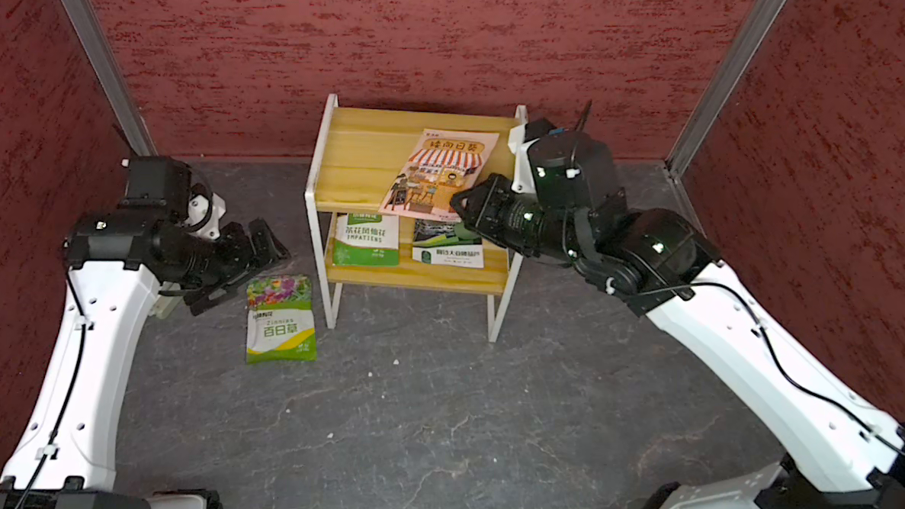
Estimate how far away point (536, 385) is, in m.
0.913
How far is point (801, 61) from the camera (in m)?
0.910
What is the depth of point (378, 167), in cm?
76.5
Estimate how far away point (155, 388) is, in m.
0.909
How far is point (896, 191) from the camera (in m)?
0.736
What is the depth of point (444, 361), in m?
0.938
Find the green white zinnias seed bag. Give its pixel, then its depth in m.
(282, 319), 0.973 m
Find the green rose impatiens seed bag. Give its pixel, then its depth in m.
(361, 239), 0.892 m
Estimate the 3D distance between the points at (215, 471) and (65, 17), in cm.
79.6
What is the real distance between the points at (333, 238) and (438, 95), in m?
0.412
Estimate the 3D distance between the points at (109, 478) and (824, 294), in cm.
99.2
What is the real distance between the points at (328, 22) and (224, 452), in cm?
74.1
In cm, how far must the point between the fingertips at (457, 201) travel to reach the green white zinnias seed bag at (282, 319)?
44.6
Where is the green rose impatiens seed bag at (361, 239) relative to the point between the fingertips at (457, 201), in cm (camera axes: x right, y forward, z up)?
-13.1, 20.6, -5.7
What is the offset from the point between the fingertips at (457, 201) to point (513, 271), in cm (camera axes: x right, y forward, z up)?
9.2, 10.1, -9.8
